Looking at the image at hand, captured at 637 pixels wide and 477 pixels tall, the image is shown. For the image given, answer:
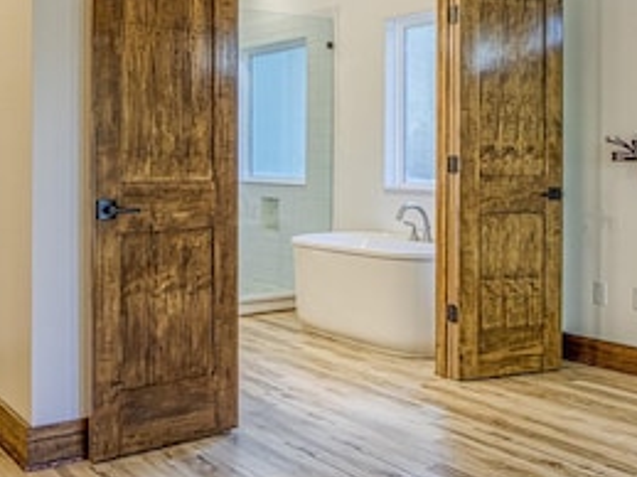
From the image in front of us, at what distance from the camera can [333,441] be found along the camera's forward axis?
3.71 metres

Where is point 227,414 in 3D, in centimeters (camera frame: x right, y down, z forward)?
(-37, 73, 385)

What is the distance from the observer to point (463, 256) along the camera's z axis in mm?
4516

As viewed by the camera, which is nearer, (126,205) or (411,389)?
(126,205)

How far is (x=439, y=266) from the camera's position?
4.63m

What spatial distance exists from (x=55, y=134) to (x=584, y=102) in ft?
9.55

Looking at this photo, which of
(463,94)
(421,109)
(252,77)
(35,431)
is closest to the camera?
(35,431)

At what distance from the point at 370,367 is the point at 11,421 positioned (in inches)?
76.8

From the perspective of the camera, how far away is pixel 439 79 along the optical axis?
4531 millimetres

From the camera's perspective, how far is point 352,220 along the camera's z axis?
661 cm

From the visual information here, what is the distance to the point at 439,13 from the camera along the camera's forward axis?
14.9 feet

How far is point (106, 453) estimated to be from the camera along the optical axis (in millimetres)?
3562

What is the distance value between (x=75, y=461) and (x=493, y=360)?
216 centimetres

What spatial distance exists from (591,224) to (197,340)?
7.80ft

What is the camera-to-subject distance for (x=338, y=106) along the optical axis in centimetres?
672

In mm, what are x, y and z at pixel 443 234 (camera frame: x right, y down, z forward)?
(673, -24, 4573)

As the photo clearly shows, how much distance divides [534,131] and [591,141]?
409 mm

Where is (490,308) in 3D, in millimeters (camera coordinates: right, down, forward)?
(926, 368, 4613)

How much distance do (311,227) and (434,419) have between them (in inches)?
121

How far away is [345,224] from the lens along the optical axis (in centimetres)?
669

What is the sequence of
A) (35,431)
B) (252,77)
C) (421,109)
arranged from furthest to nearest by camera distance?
(252,77) → (421,109) → (35,431)

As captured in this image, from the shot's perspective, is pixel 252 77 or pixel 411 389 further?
pixel 252 77
